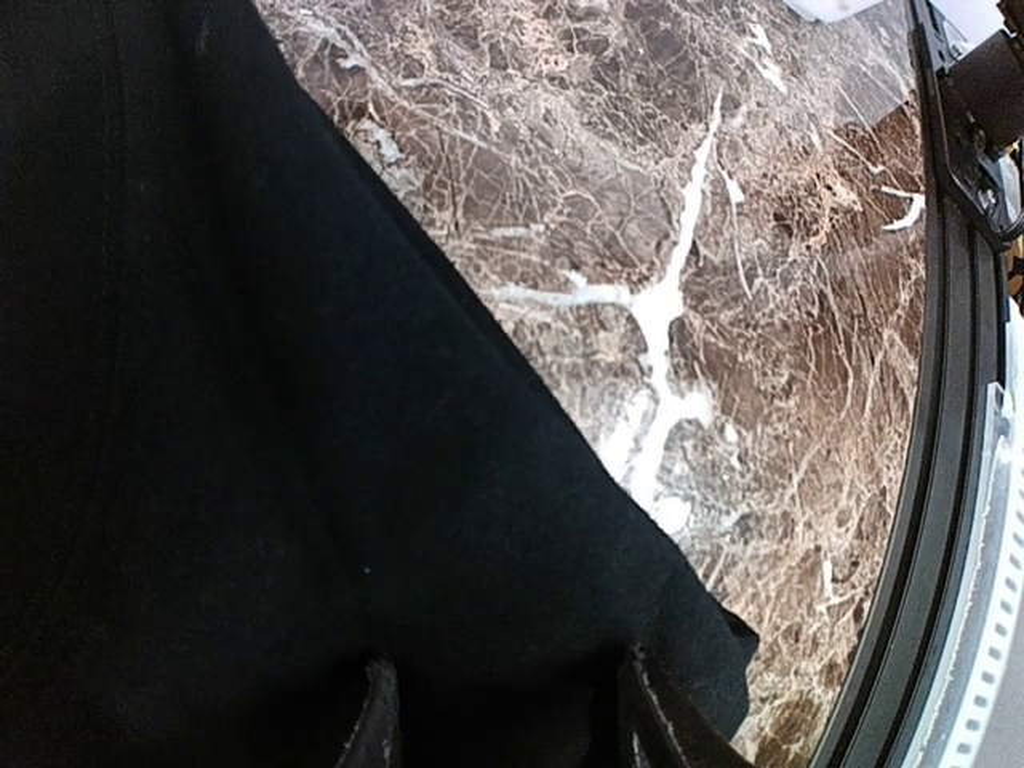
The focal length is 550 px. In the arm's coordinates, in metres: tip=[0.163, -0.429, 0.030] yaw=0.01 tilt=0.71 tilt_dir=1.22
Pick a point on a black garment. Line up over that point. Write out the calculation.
Black garment: pixel (285, 463)
Spot straight below the gripper: (504, 670)
Gap right in the image: about -0.043 m
Gap up in the image: about 0.041 m
Image right, in the arm's axes = (cos(yaw), sin(yaw)) = (cos(0.01), sin(0.01)) = (1.000, 0.010)
Image up, in the arm's axes = (-sin(yaw), cos(yaw)) = (-0.010, 1.000)
Move = gap right * image right + gap up * image up = -0.043 * (1.000, 0.010) + 0.041 * (-0.010, 1.000) = (-0.043, 0.041) m
Target = tip + move = (0.163, -0.429) + (-0.043, 0.041) = (0.120, -0.388) m
Distance to move = sqrt((-0.043)^2 + 0.041^2) = 0.059 m
Lined up already (within 0.02 m)? 0.059 >= 0.02, so no
